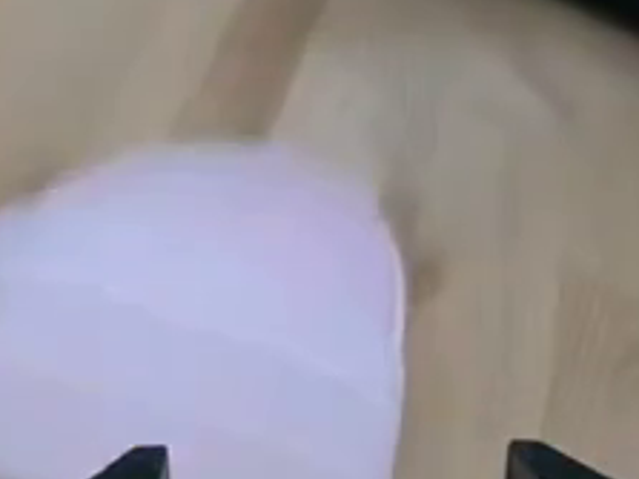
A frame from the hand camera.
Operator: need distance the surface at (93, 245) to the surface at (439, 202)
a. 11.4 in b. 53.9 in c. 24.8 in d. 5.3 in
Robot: d. 5.3 in
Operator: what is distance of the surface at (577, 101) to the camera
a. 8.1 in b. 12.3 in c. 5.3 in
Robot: b. 12.3 in
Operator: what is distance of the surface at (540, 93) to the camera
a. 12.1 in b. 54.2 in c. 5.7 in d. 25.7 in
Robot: a. 12.1 in
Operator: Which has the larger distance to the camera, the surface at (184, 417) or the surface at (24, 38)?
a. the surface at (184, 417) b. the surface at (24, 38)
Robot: b. the surface at (24, 38)
